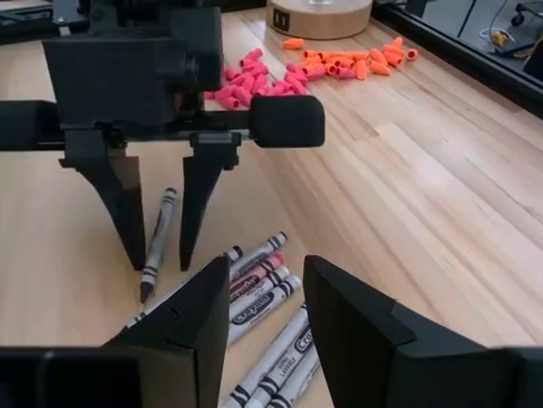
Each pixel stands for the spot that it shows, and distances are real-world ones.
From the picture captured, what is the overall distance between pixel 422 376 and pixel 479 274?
21.4cm

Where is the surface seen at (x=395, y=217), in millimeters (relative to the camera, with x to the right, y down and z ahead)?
(87, 9, 269)

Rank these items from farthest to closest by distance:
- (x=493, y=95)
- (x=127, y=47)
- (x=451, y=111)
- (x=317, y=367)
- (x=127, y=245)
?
(x=493, y=95)
(x=451, y=111)
(x=127, y=245)
(x=317, y=367)
(x=127, y=47)

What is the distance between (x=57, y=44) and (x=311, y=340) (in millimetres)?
180

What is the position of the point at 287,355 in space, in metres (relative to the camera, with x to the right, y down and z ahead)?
(0.008, 0.077, 0.189)

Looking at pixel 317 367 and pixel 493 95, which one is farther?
pixel 493 95

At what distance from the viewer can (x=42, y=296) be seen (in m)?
0.21

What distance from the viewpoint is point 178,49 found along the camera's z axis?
0.456 feet

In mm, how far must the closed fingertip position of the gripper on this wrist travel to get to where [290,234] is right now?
144

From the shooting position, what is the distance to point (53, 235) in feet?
0.78

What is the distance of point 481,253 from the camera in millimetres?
251

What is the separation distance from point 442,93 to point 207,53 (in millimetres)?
311

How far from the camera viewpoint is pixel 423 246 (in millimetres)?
252

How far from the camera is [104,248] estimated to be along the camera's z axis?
9.20 inches

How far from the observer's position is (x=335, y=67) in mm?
401

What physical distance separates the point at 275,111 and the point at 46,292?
6.73 inches

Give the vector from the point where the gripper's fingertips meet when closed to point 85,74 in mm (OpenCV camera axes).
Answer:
(-74, -71, 31)

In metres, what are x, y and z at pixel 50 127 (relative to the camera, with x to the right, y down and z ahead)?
(-0.125, -0.043, 0.197)

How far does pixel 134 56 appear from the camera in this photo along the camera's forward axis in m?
0.14

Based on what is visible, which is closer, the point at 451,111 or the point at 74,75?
the point at 74,75

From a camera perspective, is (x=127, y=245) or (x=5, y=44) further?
(x=5, y=44)

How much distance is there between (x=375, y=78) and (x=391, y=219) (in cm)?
20.7

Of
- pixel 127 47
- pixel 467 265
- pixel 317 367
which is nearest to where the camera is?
pixel 127 47

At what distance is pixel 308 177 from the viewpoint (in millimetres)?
294

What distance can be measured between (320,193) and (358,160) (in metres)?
0.05

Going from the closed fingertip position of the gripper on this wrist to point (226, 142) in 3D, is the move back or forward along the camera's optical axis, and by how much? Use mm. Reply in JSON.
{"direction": "forward", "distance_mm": 90}

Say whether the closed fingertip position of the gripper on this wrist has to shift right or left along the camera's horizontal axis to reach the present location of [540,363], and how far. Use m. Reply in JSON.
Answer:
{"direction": "right", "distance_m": 0.026}
